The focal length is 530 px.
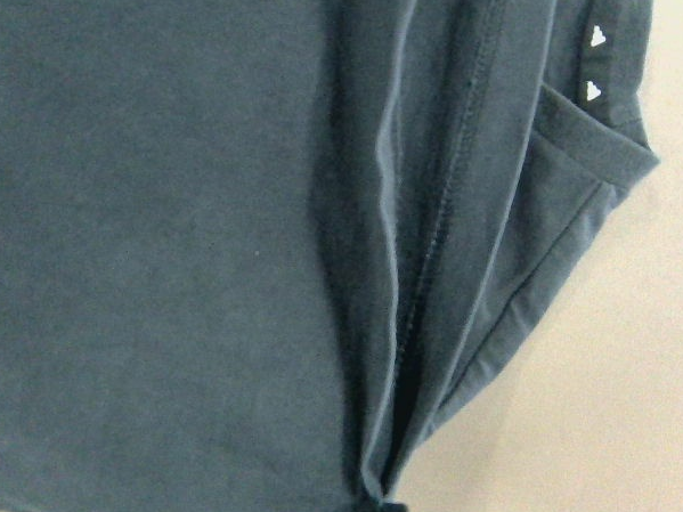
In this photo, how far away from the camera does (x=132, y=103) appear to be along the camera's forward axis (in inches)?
6.61

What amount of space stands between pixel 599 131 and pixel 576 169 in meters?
0.015

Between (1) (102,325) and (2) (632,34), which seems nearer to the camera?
(1) (102,325)

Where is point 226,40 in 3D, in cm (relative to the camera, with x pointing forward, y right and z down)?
(17.3, -3.8, -7.1)

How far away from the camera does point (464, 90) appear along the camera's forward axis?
0.177 m

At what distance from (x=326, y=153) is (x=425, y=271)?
5.2 centimetres

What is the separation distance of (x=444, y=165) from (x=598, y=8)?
0.087m

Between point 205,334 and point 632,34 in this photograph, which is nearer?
point 205,334

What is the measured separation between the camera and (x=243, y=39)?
0.571ft

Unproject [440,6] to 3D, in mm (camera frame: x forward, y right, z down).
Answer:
(180, 34, -86)

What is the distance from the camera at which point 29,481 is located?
15.6cm

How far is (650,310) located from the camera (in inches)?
8.35

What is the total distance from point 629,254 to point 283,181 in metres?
0.139

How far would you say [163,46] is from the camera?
16.9 centimetres

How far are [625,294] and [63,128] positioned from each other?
0.211m

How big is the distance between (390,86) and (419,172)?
3.0cm

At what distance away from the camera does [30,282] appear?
6.29 inches

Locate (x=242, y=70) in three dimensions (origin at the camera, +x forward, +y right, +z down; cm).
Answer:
(17.5, -3.3, -6.2)

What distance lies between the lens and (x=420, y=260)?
0.176 metres

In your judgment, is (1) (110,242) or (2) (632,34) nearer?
(1) (110,242)

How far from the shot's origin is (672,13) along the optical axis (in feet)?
0.696
